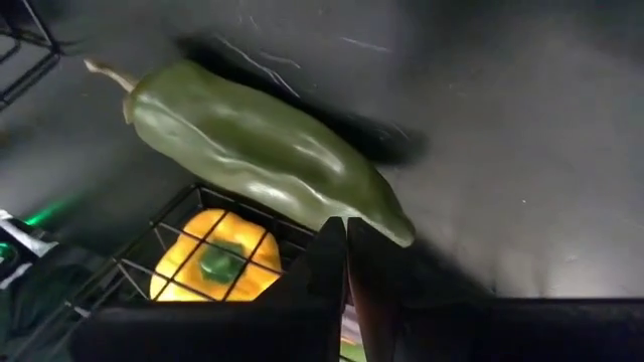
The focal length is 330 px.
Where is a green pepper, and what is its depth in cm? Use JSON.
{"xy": [245, 141], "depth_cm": 12.7}
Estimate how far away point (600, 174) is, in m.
0.119
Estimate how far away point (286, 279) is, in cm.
6.6
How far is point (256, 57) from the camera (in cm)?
13.5
